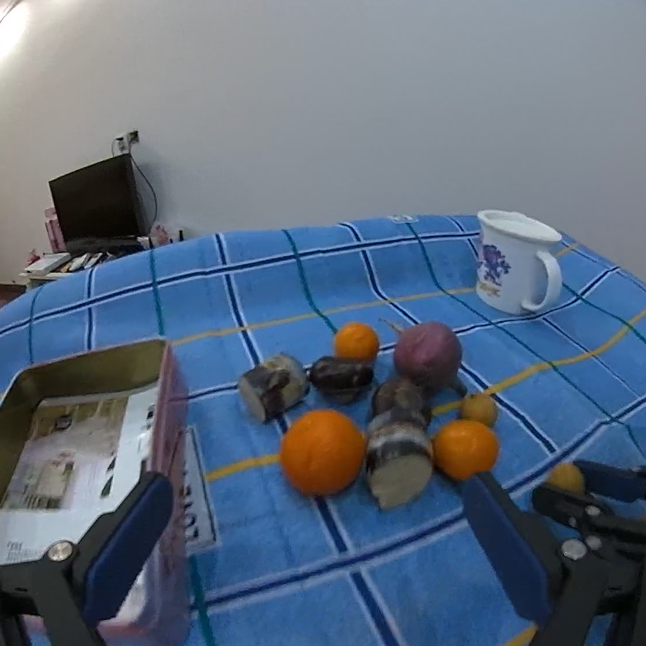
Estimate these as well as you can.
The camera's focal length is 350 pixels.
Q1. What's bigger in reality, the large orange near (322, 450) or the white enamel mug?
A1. The white enamel mug.

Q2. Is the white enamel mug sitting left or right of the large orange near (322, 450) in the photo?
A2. Right.

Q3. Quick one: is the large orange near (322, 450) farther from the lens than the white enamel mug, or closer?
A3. Closer.

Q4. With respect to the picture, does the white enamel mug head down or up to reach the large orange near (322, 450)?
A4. Down.

